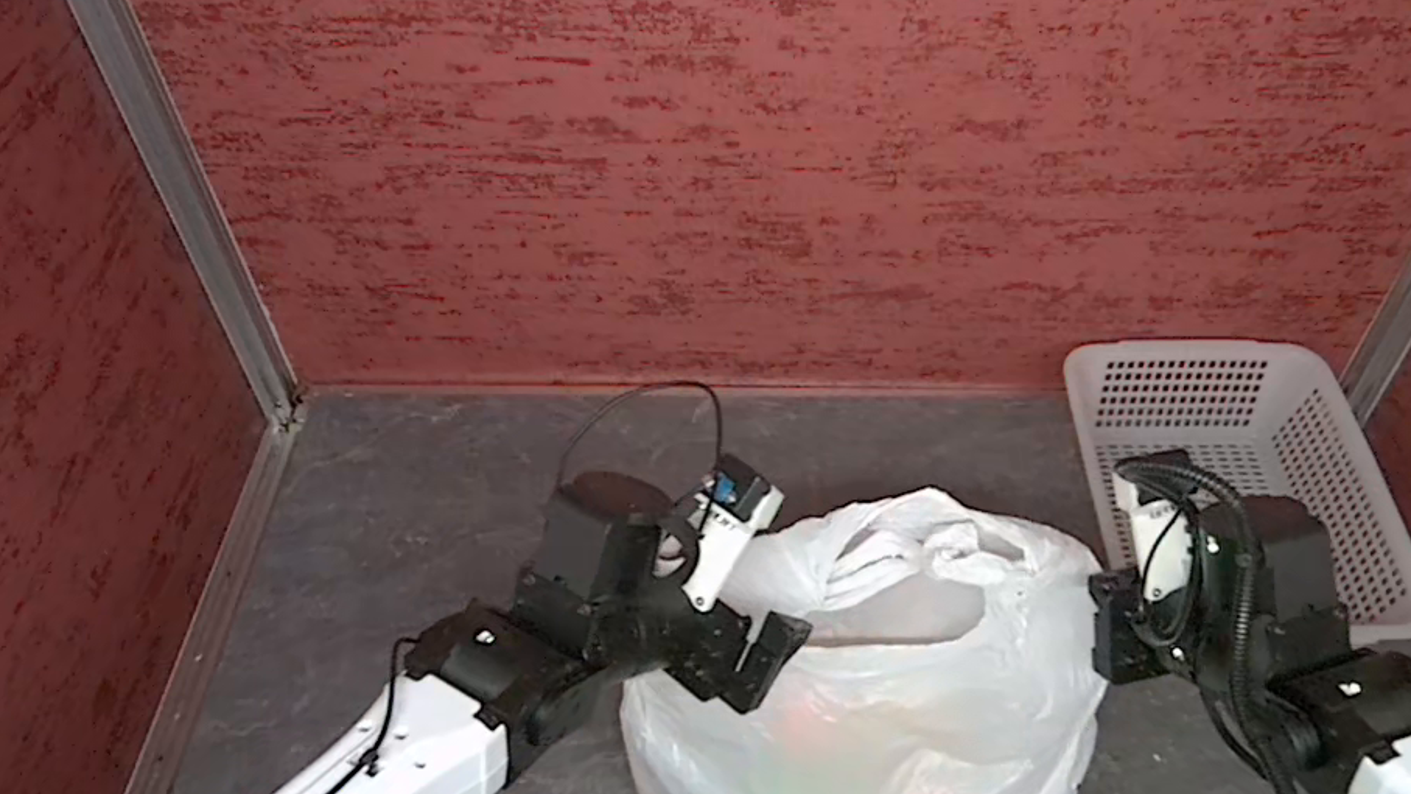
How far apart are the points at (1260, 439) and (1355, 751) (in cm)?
70.0
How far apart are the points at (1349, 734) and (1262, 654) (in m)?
0.06
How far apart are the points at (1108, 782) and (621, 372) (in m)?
0.66
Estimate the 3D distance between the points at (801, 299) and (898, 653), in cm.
44.1
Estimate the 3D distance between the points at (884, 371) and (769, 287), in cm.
18.0
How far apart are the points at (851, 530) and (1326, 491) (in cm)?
54.9
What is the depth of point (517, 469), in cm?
117.5
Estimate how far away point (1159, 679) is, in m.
0.74
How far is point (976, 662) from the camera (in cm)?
87.2
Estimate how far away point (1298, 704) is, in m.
0.58
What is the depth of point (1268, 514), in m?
0.62
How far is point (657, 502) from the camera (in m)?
0.63
